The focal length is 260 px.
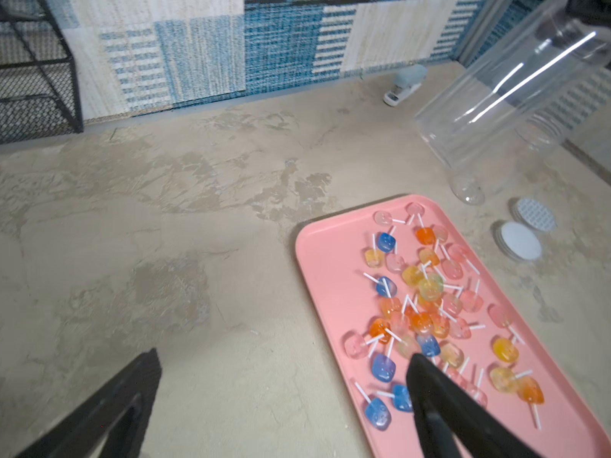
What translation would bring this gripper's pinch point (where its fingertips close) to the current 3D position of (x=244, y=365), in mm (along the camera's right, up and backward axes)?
(-50, -73, -148)

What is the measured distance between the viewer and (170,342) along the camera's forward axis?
0.786 ft

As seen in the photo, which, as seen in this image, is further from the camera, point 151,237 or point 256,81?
point 256,81

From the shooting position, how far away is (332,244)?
32.1 cm

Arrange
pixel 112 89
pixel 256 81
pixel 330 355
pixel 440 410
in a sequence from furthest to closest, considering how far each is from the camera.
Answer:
1. pixel 256 81
2. pixel 112 89
3. pixel 330 355
4. pixel 440 410

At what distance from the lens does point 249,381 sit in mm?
238

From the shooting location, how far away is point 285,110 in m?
0.44

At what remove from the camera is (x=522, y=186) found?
0.44 m

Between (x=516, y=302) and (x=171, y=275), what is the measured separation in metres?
0.41

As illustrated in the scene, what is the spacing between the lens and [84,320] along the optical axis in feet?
0.77

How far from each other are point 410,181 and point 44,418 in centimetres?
47.9

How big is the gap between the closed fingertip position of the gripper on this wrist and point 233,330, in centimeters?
17.9

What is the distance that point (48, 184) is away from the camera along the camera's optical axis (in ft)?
0.95

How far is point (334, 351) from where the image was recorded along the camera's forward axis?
25.8cm

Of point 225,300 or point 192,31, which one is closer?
point 225,300

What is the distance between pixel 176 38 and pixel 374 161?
338mm

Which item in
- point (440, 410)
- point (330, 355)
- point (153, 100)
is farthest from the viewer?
point (153, 100)

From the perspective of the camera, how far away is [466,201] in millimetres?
403

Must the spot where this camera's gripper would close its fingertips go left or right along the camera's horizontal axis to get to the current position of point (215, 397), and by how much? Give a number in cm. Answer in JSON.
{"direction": "left", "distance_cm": 7.3}

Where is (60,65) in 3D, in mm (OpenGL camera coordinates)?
(-289, 181, -273)

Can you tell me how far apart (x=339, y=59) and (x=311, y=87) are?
0.313ft

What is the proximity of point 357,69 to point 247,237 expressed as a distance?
1.479 feet

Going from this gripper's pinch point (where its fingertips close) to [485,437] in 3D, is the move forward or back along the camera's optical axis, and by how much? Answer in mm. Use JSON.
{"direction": "back", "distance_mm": 31}

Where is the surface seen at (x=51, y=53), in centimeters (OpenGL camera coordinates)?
(-29.6, 19.2, -26.8)

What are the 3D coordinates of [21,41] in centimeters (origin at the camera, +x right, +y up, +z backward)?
(-29.9, 18.6, -23.8)

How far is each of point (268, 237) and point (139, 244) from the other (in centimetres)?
14.8

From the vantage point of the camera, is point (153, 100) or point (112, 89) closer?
point (112, 89)
